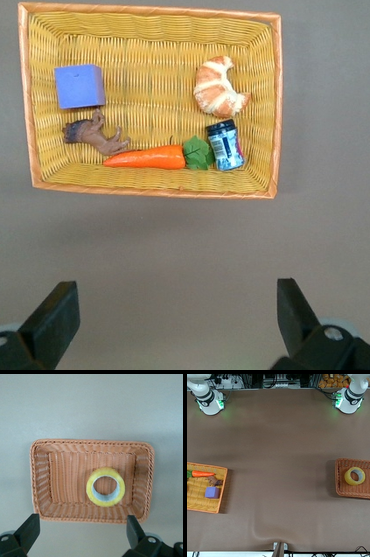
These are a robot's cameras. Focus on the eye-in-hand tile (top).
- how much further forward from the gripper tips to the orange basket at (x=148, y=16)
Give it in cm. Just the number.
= 37.0
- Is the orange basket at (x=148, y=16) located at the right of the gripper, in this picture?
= nope
